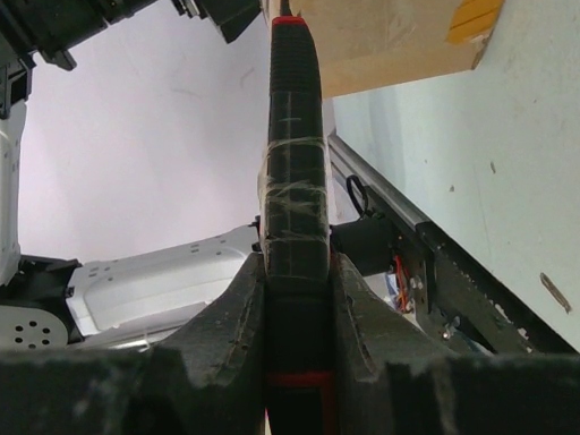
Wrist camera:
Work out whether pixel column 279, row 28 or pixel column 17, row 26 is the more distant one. Pixel column 17, row 26.
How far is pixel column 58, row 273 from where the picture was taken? 50.0 centimeters.
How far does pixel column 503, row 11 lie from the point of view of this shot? 25.9 centimeters.
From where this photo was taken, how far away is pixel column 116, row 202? 78.6 centimeters.
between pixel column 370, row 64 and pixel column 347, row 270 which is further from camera Pixel column 370, row 64.
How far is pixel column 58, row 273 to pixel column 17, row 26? 24.2 centimeters.
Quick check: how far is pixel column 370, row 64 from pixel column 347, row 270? 17.8 centimeters.
